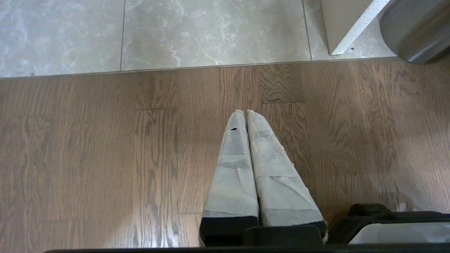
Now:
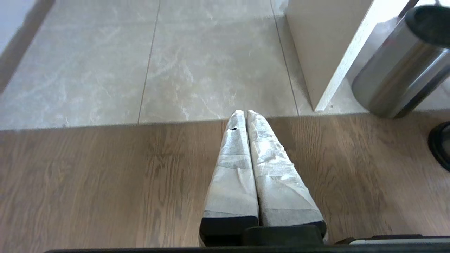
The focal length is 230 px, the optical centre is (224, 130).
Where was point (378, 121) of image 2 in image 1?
[404, 68]
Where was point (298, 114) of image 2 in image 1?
[311, 57]
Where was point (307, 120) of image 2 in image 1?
[321, 66]
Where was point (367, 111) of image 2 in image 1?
[394, 55]
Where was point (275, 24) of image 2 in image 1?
out of view
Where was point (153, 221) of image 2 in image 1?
[148, 182]
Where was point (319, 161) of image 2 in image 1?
[330, 116]
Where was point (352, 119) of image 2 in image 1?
[375, 65]
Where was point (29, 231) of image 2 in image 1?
[19, 192]
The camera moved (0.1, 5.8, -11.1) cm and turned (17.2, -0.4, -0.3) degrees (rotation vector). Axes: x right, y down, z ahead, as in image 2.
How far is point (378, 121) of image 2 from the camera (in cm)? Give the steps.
In image 1: (404, 68)
Lens distortion: small
Without the rotation = (404, 68) rotated by (-17.2, 0.4, 0.3) degrees = (401, 139)
Parallax in x = 401 - 378 = 23 px
Pixels from centre = 401 - 224 = 177 px
Depth = (focal length × move right - pixels from centre × move ahead) / parallax = (230 × 0.1 - 177 × (-11.1)) / 23 = (23 - (-1964.7)) / 23 = 1987.7 / 23 = 86.4 cm
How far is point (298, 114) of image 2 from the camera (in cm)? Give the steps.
In image 1: (311, 57)
Lens distortion: small
Without the rotation = (311, 57) rotated by (-17.2, 0.4, 0.3) degrees = (309, 129)
Parallax in y = 129 - 114 = 15 px
Pixels from centre = 129 - 130 = -1 px
Depth = (focal length × move down - pixels from centre × move ahead) / parallax = (230 × 5.8 - (-1) × (-11.1)) / 15 = (1334 - 11.1) / 15 = 1322.9 / 15 = 88.2 cm
